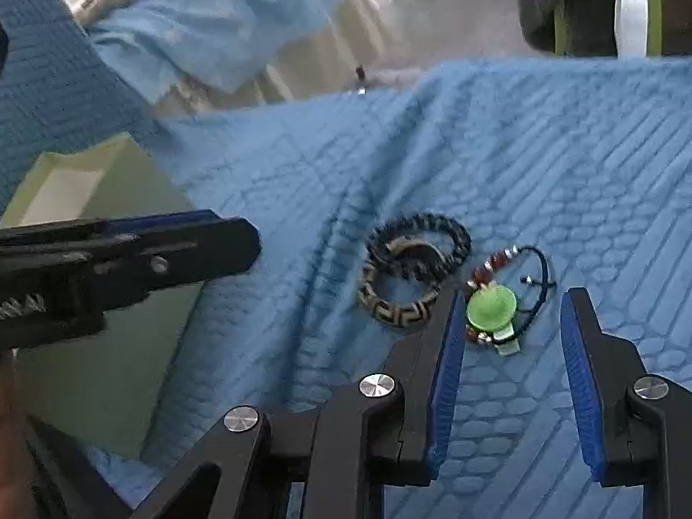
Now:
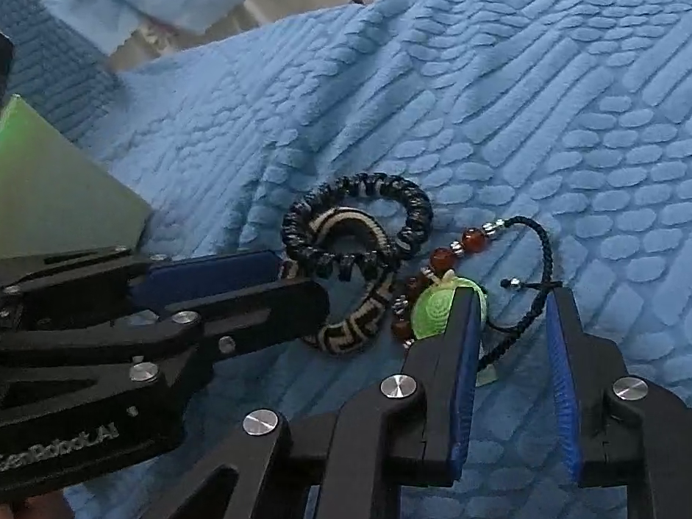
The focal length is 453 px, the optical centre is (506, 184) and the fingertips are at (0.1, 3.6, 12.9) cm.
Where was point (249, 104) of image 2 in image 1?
[309, 162]
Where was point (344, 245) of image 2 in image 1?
[408, 259]
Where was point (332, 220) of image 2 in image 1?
[405, 244]
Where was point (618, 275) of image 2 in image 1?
[587, 277]
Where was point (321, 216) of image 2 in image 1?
[394, 241]
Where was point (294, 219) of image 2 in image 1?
[373, 242]
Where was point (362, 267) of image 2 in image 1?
[425, 273]
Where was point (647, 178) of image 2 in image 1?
[605, 219]
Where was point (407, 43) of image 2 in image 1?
[439, 125]
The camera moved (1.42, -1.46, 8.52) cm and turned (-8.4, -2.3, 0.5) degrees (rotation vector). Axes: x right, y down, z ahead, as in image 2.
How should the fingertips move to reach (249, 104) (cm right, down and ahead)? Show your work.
In image 1: (309, 162)
Lens distortion: too large to triangulate
Estimated depth ≈ 22.4 cm
Right of the camera ≈ -14.6 cm
Down from the camera ≈ -4.6 cm
Offset = (right, down, depth) - fingertips = (-14.6, -4.6, 22.4) - (0.1, 3.6, 12.9) = (-14.7, -8.2, 9.5) cm
Between the fingers? no
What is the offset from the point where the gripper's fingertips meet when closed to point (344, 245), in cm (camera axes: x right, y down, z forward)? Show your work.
In image 1: (408, 259)
Lens distortion: small
Corrected for the turn = (408, 259) rotated by (8.4, 2.3, -0.5) degrees = (428, 192)
Shift in x = 428 - 344 = 84 px
Pixels from centre = 428 - 506 = -78 px
Depth = (focal length · move right - pixels from centre · move ahead) / shift = (453 · 1.42 - (-78) · 8.52) / 84 = (643.26 - (-664.56)) / 84 = 1307.82 / 84 = 15.6 cm
Right of the camera ≈ -5.9 cm
Down from the camera ≈ 2.2 cm
Offset = (right, down, depth) - fingertips = (-5.9, 2.2, 15.6) - (0.1, 3.6, 12.9) = (-6.0, -1.4, 2.7) cm
Between the fingers? no
